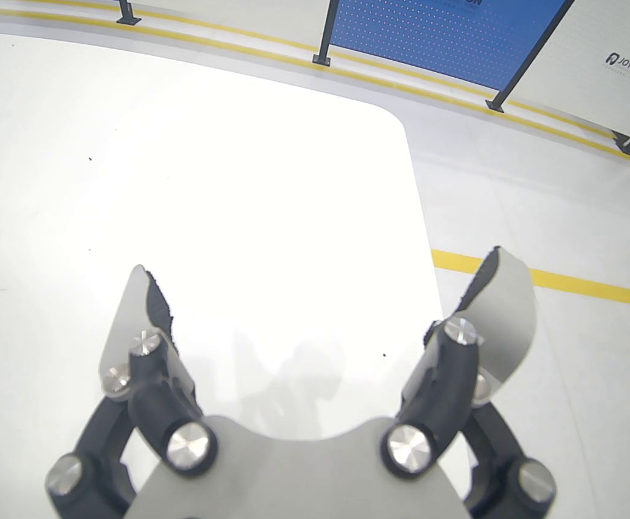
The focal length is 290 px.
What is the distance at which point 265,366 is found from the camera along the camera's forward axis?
0.682ft

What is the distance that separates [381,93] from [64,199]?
223.3 centimetres

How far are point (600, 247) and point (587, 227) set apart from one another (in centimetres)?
14.5

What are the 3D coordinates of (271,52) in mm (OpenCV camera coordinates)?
(-315, -1532, 2058)

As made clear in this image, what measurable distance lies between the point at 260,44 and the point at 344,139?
90.83 inches

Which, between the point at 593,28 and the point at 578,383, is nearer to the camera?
the point at 578,383

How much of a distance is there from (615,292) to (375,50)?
7.064 ft

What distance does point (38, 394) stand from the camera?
0.164 meters

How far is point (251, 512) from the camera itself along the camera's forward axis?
0.048m

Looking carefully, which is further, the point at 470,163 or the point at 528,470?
the point at 470,163

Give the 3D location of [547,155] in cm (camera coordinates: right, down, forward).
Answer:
(164.2, -73.6, 202.3)

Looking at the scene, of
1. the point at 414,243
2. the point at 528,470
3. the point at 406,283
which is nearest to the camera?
the point at 528,470

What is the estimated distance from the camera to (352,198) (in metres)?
0.314

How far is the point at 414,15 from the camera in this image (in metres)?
1.906

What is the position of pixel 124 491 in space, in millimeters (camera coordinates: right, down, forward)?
(-47, 58, 67)

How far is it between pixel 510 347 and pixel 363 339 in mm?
160

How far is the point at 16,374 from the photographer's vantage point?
16.6cm

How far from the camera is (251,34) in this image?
209.9cm

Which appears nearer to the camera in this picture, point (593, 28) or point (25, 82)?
point (25, 82)

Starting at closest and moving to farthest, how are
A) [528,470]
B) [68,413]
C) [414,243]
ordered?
[528,470]
[68,413]
[414,243]

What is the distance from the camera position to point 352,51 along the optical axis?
2.201 m

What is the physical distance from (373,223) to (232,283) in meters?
0.155

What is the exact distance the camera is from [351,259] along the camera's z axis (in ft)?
0.897
